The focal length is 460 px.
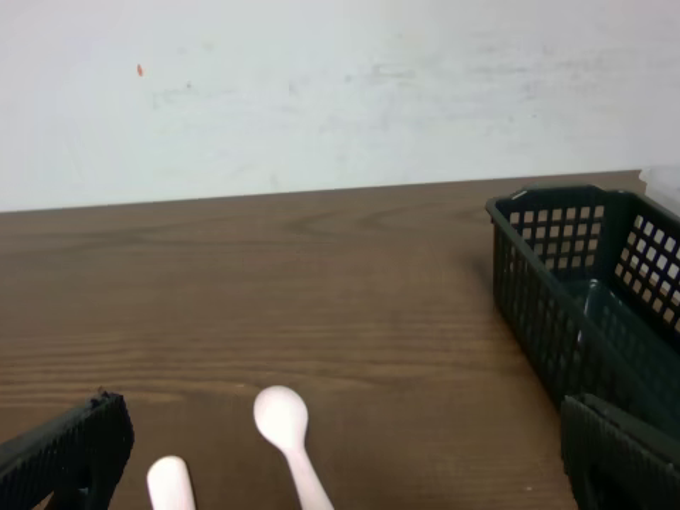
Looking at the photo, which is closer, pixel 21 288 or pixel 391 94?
pixel 21 288

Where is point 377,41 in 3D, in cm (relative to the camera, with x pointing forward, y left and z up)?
(53.9, -4.4, 25.0)

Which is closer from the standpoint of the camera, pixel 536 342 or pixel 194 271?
pixel 536 342

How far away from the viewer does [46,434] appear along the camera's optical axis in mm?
73

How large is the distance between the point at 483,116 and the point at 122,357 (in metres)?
0.49

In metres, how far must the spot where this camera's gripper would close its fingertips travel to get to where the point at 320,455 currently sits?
0.20

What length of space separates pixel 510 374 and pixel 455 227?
0.23 m

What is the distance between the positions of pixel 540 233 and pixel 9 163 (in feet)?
2.12

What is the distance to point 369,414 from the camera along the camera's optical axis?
304 mm

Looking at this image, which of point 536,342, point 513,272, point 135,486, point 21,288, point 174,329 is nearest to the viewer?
point 135,486

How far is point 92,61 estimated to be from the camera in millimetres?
540

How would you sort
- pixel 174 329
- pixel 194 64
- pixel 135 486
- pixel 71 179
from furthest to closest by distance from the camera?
pixel 71 179 > pixel 194 64 > pixel 174 329 > pixel 135 486

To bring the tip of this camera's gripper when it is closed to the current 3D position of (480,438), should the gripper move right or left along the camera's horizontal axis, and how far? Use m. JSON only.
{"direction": "right", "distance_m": 0.089}

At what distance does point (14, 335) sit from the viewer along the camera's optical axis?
1.279 ft

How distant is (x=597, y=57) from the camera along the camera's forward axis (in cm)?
55.3

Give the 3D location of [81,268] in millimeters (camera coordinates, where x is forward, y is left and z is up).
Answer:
(482, 273, -14)

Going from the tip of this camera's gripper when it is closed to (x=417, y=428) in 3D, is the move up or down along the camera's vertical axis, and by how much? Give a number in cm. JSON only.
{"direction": "down", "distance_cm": 7.7}

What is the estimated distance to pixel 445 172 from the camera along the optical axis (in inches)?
24.64

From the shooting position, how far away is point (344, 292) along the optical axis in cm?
42.2

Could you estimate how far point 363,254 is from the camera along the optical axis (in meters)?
0.48

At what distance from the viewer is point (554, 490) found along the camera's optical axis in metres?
0.25

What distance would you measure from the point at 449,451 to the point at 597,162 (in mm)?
512

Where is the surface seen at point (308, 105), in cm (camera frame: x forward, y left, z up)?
(57.5, 4.0, 18.7)

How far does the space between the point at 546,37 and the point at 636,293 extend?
0.34 metres

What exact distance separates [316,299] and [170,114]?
0.33 meters

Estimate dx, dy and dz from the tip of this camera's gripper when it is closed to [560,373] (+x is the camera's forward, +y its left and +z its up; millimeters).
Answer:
(183, -135, -38)

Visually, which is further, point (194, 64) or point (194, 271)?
point (194, 64)
